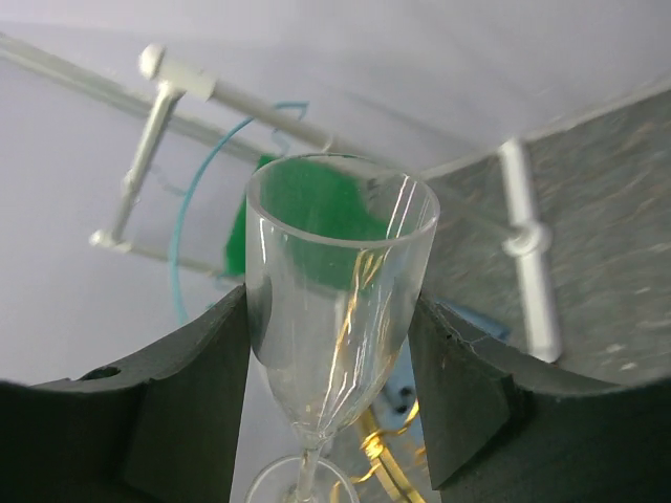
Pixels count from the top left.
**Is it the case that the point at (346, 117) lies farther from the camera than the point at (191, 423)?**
yes

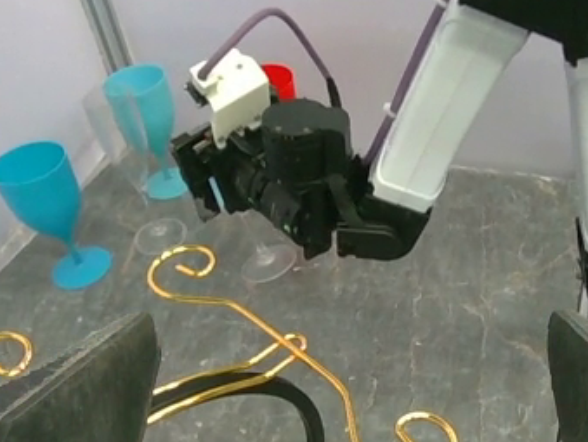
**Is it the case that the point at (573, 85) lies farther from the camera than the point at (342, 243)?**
no

